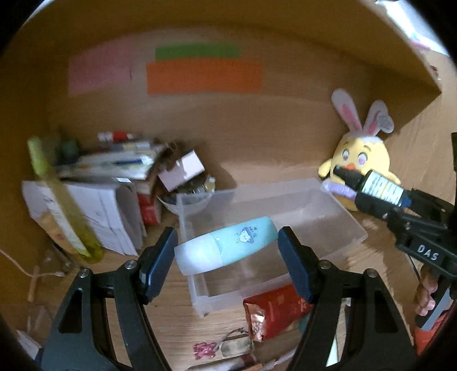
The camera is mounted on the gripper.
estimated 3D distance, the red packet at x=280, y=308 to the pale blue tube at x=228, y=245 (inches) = 5.0
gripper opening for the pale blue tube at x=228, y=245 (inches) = 0.9
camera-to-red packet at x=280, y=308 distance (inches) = 6.1
